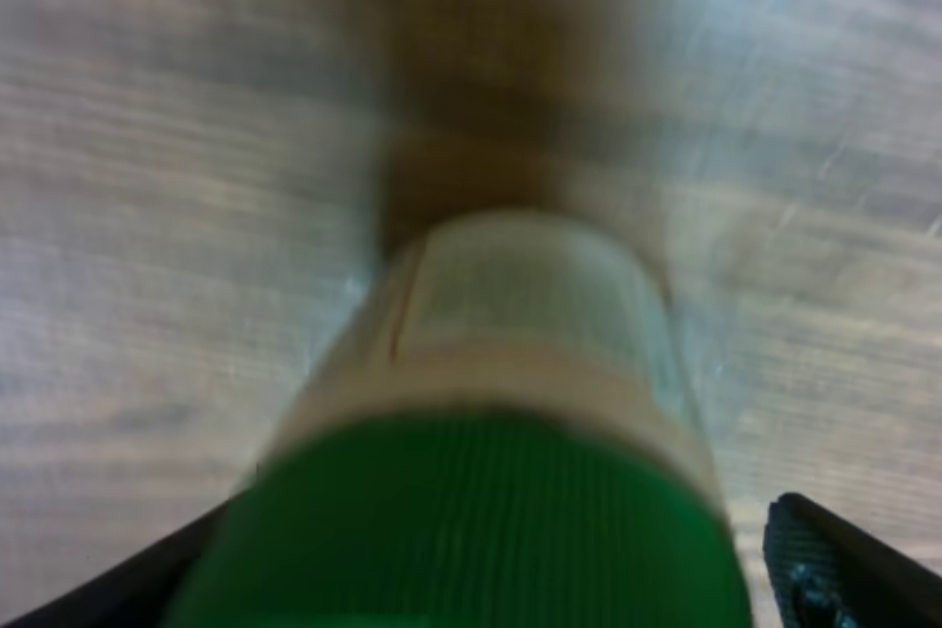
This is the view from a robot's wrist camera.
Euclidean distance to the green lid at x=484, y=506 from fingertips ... 40 millimeters.
